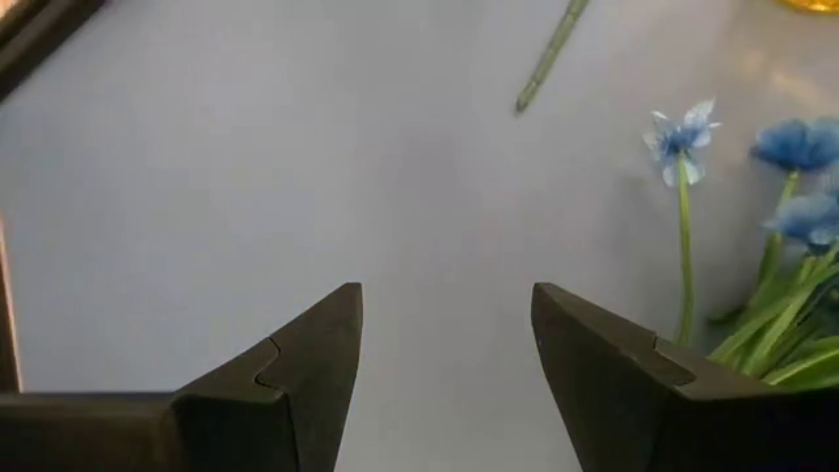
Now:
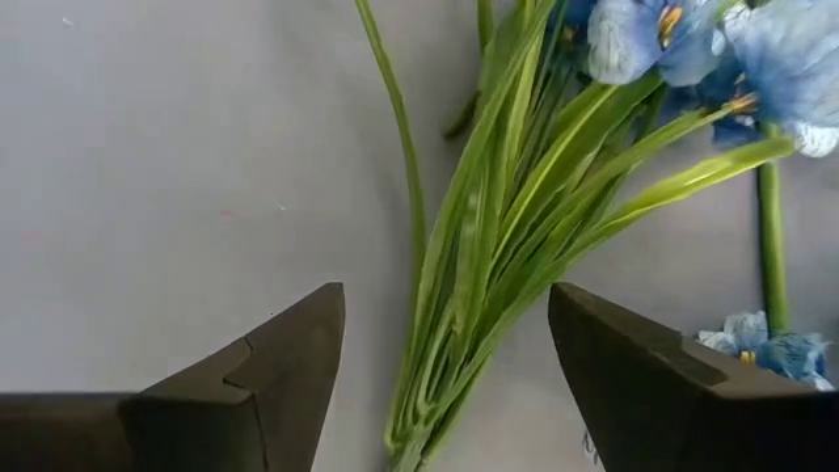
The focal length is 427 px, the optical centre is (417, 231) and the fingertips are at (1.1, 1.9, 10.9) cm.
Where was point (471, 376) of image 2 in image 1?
out of view
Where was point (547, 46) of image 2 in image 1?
[813, 297]
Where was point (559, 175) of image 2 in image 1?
[812, 376]
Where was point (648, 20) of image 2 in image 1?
out of view
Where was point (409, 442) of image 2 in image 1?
out of view
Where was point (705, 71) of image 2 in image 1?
out of view
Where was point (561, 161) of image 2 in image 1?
[813, 369]
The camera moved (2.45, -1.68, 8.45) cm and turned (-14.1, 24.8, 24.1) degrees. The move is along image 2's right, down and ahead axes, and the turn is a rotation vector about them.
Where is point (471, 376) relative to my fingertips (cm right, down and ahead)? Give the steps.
In image 1: out of view, so can't triangulate
Depth ~ 12.1 cm
Right of the camera = (x - centre x) * depth / focal length = (471 - 417) * 12.1 / 427 = 1.5 cm
Down from the camera = (y - centre y) * depth / focal length = (376 - 231) * 12.1 / 427 = 4.1 cm
Offset = (right, down, depth) - fingertips = (1.5, 4.1, 12.1) - (1.1, 1.9, 10.9) = (0.4, 2.2, 1.2) cm
Between the fingers? no
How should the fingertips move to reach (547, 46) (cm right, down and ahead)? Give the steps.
In image 1: (813, 297)
Lens distortion: small
Corrected for the turn = (813, 297) rotated by (14.1, -24.8, -24.1) degrees = (541, 90)
Disparity in y = 90 - 46 = 44 px
Pixels from centre = 90 - 231 = -141 px
Depth = (focal length * move down - pixels from centre * move ahead) / disparity = (427 * (-1.68) - (-141) * 8.45) / 44 = (-717.36 - (-1191.45)) / 44 = 474.09 / 44 = 10.8 cm
Right of the camera = (x - centre x) * depth / focal length = (547 - 417) * 10.8 / 427 = 3.3 cm
Down from the camera = (y - centre y) * depth / focal length = (46 - 231) * 10.8 / 427 = -4.7 cm
Offset = (right, down, depth) - fingertips = (3.3, -4.7, 10.8) - (1.1, 1.9, 10.9) = (2.2, -6.6, -0.1) cm
Between the fingers? no
